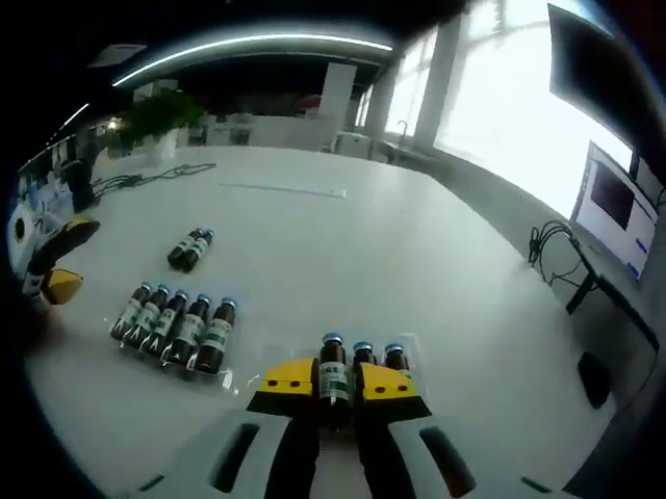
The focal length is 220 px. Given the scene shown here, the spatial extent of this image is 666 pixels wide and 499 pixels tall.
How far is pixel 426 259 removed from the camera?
0.313 m

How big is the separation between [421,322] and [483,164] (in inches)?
52.72

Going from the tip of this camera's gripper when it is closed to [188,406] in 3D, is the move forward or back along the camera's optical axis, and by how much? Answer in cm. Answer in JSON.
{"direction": "back", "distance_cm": 3.2}

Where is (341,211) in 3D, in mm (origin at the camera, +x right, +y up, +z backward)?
(-5, 81, -399)

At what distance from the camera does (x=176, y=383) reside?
0.347ft

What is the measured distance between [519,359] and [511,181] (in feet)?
3.592

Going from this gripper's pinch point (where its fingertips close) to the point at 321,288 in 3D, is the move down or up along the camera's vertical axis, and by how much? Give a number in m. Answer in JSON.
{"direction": "up", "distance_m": 0.022}

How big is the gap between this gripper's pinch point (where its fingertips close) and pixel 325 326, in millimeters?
65

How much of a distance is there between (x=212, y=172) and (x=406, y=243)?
54.3 cm

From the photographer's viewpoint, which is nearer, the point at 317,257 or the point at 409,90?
the point at 317,257

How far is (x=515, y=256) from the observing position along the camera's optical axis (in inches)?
16.33

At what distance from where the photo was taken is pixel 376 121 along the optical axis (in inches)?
151.79

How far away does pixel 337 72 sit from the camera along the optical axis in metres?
3.388

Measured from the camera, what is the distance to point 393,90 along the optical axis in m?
3.044

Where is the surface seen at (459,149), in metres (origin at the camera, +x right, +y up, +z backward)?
(0.850, 0.789, -1.330)

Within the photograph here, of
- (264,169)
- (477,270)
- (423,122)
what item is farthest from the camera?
(423,122)

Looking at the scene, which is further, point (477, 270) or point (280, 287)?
point (477, 270)

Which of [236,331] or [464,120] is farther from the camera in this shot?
[464,120]

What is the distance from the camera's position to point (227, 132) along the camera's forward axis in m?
2.970

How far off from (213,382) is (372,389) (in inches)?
4.68

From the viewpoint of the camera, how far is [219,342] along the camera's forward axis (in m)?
0.129

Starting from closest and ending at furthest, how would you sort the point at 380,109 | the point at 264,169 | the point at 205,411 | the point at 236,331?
1. the point at 205,411
2. the point at 236,331
3. the point at 264,169
4. the point at 380,109

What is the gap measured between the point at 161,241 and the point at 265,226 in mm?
163

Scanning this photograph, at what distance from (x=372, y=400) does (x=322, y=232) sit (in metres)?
0.272

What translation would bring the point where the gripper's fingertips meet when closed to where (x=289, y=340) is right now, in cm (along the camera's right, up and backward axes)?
(-5.6, -1.4, -3.9)

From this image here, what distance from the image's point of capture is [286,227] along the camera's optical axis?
317 millimetres

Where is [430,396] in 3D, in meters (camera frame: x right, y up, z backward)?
(0.068, -0.112, -0.140)
